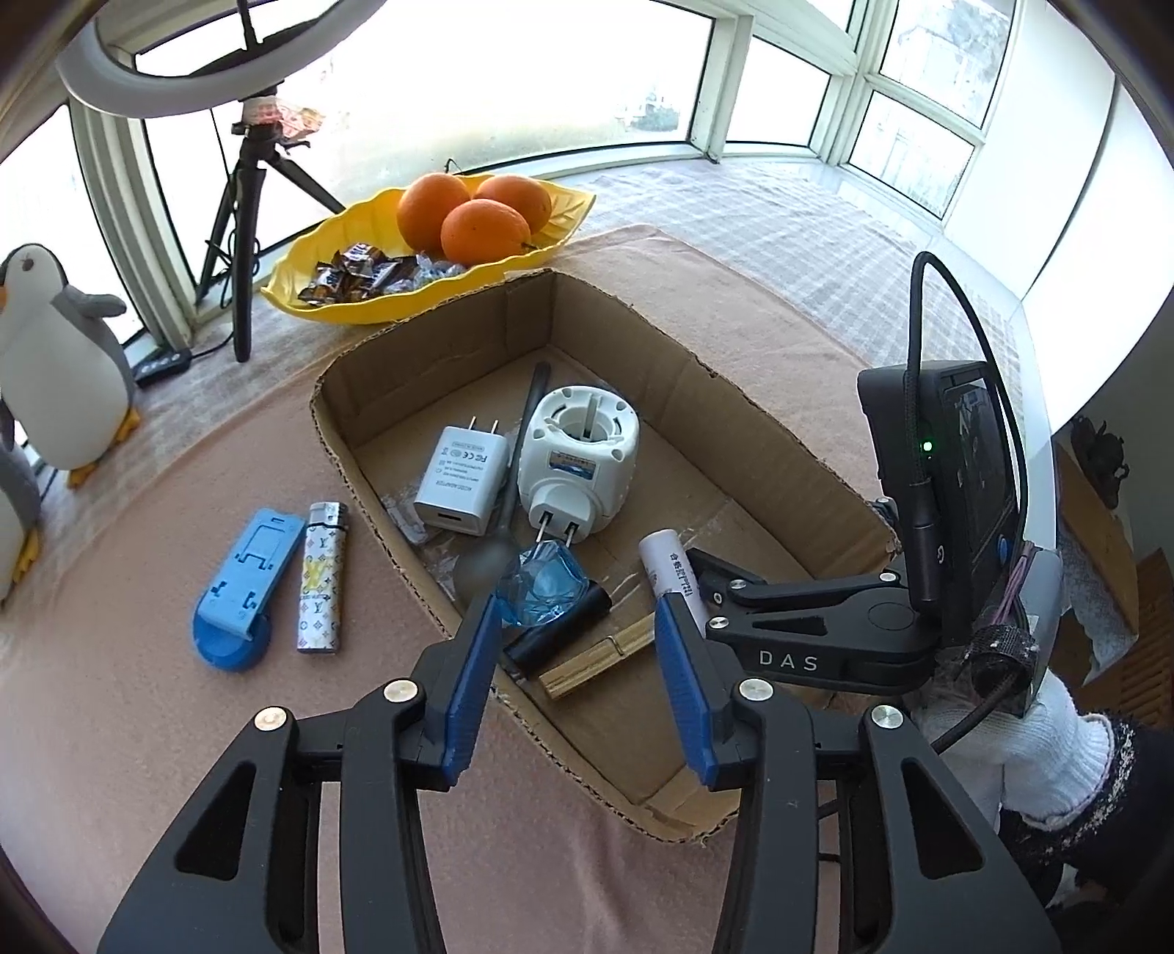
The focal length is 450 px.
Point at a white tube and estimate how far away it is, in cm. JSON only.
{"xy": [662, 555], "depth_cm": 20.0}
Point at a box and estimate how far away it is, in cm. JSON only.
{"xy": [723, 475], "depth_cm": 24.4}
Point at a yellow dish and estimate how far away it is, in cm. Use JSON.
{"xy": [368, 220], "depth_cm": 34.7}
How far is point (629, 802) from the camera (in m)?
0.148
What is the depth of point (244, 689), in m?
0.164
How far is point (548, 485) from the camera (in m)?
0.200
